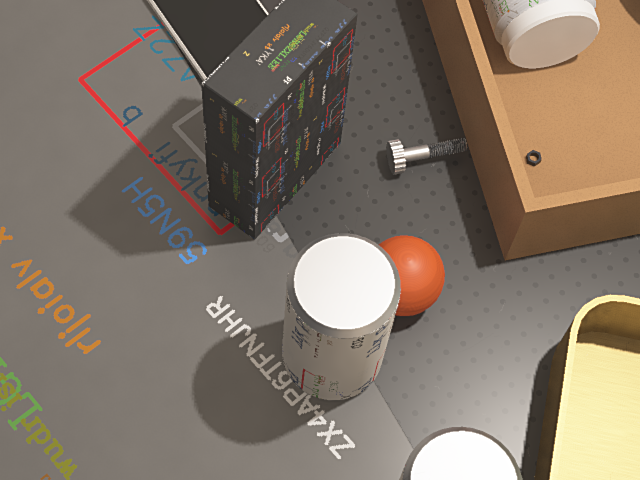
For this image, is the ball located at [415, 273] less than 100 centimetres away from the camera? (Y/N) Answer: Y
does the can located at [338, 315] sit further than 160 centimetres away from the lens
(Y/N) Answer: N
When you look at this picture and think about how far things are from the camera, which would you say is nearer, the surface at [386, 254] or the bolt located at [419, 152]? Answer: The surface at [386, 254]
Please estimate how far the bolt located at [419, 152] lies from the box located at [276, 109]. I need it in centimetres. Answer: 17.5 centimetres
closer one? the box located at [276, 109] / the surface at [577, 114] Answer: The box located at [276, 109]
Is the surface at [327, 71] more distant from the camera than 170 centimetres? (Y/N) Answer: N
